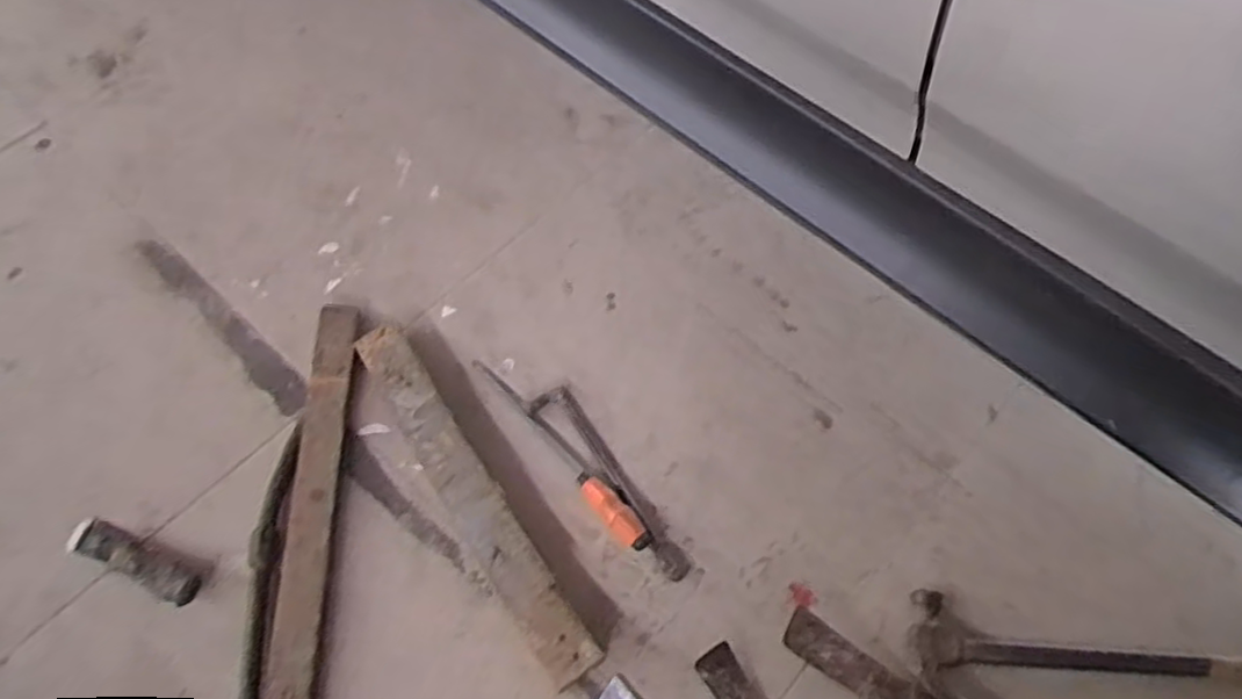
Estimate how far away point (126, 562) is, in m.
0.82
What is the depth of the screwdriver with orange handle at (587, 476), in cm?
91.3
